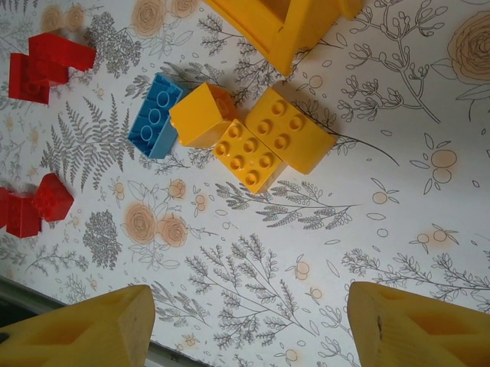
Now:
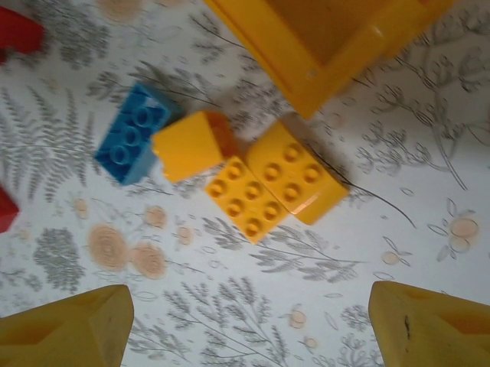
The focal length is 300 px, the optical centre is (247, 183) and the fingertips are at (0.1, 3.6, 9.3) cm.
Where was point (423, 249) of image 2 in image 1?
[408, 185]
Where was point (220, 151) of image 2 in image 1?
[222, 115]
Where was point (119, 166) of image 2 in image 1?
[146, 142]
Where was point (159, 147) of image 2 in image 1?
[174, 118]
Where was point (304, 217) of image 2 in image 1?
[296, 165]
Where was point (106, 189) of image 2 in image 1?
[138, 171]
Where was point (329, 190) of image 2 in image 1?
[314, 135]
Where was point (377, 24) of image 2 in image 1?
out of view
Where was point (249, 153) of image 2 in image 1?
[247, 116]
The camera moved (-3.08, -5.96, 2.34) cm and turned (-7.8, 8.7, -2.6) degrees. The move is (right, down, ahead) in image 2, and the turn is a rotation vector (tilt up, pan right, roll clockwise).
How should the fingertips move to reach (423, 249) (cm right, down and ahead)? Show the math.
In image 1: (408, 185)
Lens distortion: small
Corrected for the turn = (408, 185) rotated by (7.8, -8.7, 2.6) degrees = (355, 151)
Parallax in y = 151 − 249 = -98 px
Pixels from centre = 151 − 183 = -32 px
Depth = (focal length × move down − pixels from centre × move ahead) / parallax = (300 × (-5.96) − (-32) × 2.34) / (-98) = (-1788 − (-74.88)) / (-98) = -1713.12 / (-98) = 17.5 cm
Right of the camera = (x − centre x) × depth / focal length = (423 − 247) × 17.5 / 300 = 10.3 cm
Down from the camera = (y − centre y) × depth / focal length = (249 − 183) × 17.5 / 300 = 3.9 cm
Offset = (right, down, depth) − fingertips = (10.3, 3.9, 17.5) − (0.1, 3.6, 9.3) = (10.2, 0.3, 8.2) cm
Between the fingers? no
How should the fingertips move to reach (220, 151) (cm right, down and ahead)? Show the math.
In image 1: (222, 115)
Lens distortion: small
Corrected for the turn = (222, 115) rotated by (7.8, -8.7, 2.6) degrees = (177, 66)
Parallax in y = 66 − 151 = -85 px
Pixels from centre = 66 − 183 = -117 px
Depth = (focal length × move down − pixels from centre × move ahead) / parallax = (300 × (-5.96) − (-117) × 2.34) / (-85) = (-1788 − (-273.78)) / (-85) = -1514.22 / (-85) = 17.8 cm
Right of the camera = (x − centre x) × depth / focal length = (220 − 247) × 17.8 / 300 = -1.6 cm
Down from the camera = (y − centre y) × depth / focal length = (151 − 183) × 17.8 / 300 = -1.9 cm
Offset = (right, down, depth) − fingertips = (-1.6, -1.9, 17.8) − (0.1, 3.6, 9.3) = (-1.7, -5.5, 8.5) cm
Between the fingers? no
